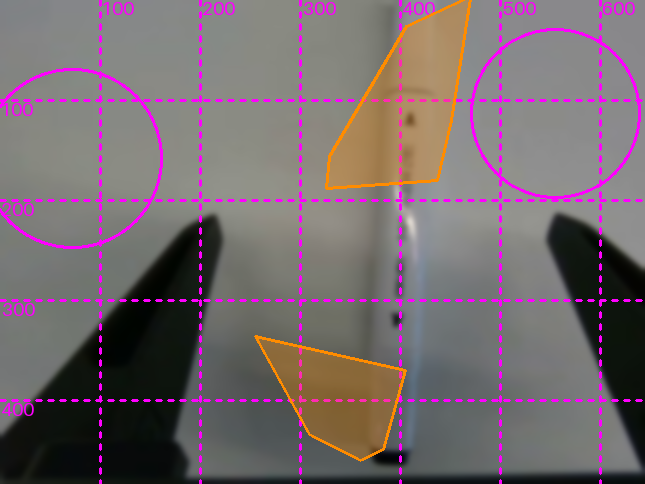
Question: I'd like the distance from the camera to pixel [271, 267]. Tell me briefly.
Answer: 15.3 cm from the camera.

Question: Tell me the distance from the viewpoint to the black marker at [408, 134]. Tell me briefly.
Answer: 14.1 cm from the camera.

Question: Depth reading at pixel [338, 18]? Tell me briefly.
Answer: About 15.9 cm from the camera.

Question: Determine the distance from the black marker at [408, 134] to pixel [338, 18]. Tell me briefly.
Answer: Estimated: 5.4 cm.

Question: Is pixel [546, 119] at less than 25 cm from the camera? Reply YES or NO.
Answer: YES

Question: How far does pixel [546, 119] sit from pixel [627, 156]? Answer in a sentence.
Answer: They're about 3.2 cm apart.

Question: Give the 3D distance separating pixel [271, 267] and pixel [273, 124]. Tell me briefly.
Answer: Straight line: 5.1 cm.

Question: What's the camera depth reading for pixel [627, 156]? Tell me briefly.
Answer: 14.8 cm.

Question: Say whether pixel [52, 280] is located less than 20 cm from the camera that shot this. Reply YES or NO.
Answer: YES

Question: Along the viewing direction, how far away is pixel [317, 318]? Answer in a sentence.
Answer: Pixel [317, 318] sits about 15.1 cm away.

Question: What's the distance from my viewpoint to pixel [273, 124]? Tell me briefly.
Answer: About 15.7 cm.

